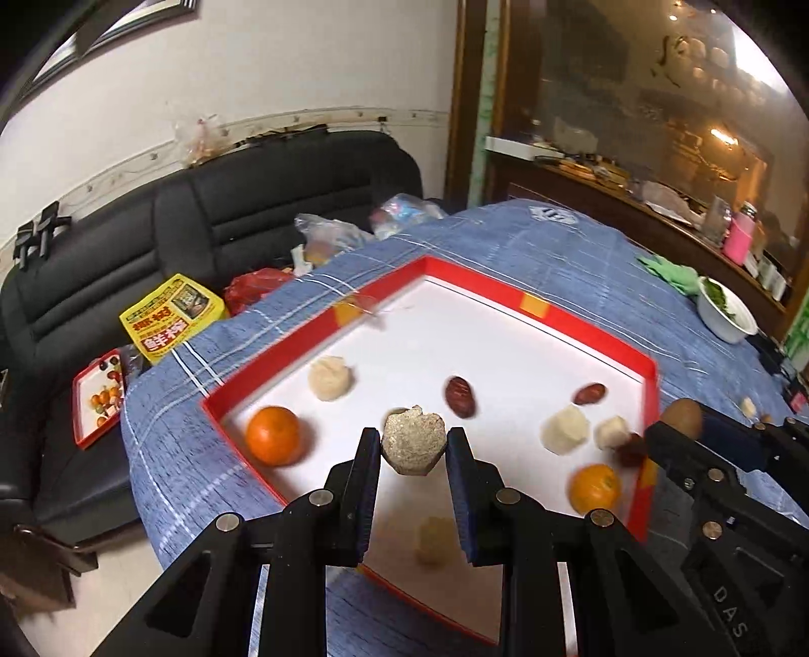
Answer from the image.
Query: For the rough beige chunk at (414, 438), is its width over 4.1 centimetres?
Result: no
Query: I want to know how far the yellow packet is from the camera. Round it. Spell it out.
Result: sixty-two centimetres
